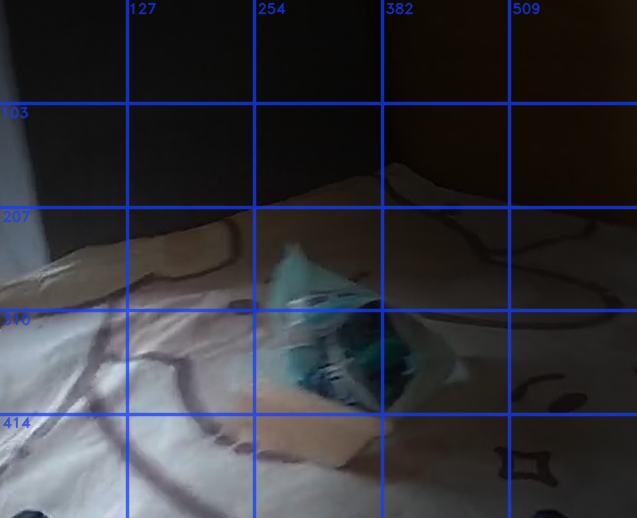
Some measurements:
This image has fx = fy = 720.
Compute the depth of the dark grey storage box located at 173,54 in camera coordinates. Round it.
Approximately 0.59 m.
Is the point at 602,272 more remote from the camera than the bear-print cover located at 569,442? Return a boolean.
True
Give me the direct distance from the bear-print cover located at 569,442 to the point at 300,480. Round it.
approx 0.12 m
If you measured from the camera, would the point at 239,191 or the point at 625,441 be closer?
The closer one is the point at 625,441.
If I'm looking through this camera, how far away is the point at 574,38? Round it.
Estimated at 0.50 m.
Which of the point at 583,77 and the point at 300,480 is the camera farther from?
The point at 583,77 is further away.
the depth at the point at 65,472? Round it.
I'd say 0.32 m.
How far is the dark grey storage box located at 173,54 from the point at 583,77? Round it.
Best guess: 0.33 m.
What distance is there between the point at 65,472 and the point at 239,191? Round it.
It comes to 0.37 m.
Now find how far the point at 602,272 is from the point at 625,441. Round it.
About 0.20 m.
